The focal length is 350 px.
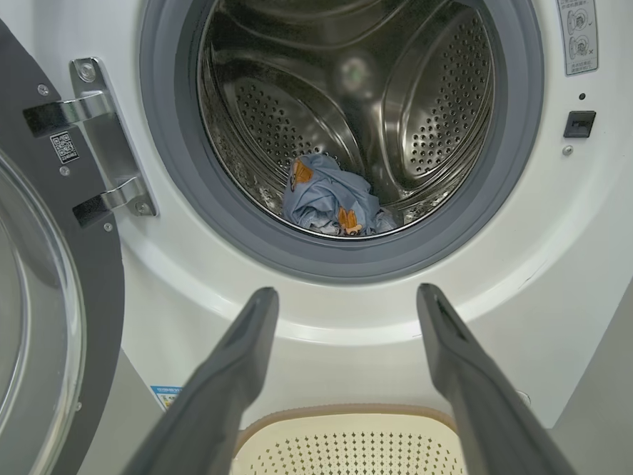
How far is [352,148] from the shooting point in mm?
617

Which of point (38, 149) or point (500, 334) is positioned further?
point (500, 334)

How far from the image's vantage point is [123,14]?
253 millimetres

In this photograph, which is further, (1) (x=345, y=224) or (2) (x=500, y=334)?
(1) (x=345, y=224)

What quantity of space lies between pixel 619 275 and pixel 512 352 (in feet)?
0.457

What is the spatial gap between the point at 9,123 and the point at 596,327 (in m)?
0.530

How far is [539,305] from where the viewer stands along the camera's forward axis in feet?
1.088

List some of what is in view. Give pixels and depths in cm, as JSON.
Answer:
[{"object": "drum", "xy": [357, 76], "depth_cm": 54.7}]

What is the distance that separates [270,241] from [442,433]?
0.969 feet

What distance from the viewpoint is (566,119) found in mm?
250

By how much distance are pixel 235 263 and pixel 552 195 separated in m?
0.310

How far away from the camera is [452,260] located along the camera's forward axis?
1.106 feet

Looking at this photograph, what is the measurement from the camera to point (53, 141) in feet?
0.824

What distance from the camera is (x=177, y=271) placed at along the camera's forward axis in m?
0.374

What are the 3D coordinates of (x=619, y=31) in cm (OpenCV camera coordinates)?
(21.1, -14.6, 21.0)

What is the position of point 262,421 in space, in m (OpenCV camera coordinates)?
(-0.063, 0.218, 0.419)

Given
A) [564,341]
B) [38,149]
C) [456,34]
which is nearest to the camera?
[38,149]

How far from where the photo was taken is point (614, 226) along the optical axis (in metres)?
0.274
